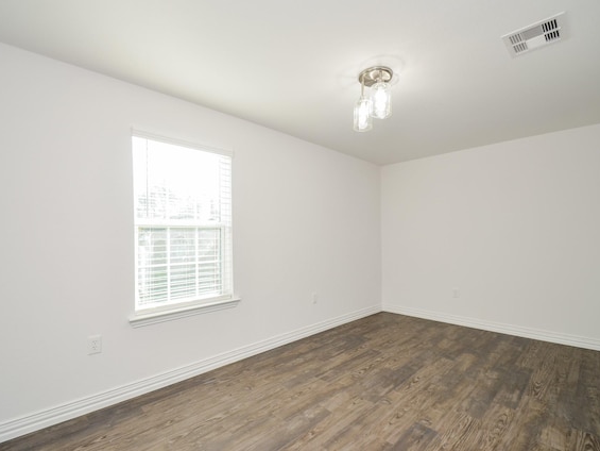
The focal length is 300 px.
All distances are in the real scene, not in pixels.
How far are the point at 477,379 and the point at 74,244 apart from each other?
341 centimetres

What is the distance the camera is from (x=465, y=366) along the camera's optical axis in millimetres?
2880

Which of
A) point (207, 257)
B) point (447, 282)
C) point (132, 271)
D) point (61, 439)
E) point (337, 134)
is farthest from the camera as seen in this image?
point (447, 282)

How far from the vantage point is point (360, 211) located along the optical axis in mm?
4710

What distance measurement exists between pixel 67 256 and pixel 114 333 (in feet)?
2.17

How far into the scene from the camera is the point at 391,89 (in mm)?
2484

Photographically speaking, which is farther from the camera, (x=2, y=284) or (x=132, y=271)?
(x=132, y=271)

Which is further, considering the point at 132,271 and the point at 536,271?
the point at 536,271

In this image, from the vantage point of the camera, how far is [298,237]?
148 inches

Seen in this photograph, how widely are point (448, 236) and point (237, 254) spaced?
309cm

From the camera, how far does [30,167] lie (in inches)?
80.6

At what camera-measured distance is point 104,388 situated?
229 cm

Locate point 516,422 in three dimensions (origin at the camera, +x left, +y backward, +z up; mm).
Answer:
(-1469, -2014, -1334)

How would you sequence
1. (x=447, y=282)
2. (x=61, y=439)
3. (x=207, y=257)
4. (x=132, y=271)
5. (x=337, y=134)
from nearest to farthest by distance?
1. (x=61, y=439)
2. (x=132, y=271)
3. (x=207, y=257)
4. (x=337, y=134)
5. (x=447, y=282)

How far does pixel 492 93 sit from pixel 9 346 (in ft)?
13.0

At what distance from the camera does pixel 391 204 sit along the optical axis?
5002 mm

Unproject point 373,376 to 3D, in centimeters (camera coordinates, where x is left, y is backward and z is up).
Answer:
(-67, -273, -136)

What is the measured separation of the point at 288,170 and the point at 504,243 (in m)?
2.95

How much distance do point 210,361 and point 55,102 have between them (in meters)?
2.40

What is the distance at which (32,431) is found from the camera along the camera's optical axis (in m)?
2.01

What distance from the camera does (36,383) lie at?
2042 millimetres

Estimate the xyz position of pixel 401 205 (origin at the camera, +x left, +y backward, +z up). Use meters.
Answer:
(-1.66, -4.87, 0.32)

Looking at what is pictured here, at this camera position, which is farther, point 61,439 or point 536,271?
point 536,271
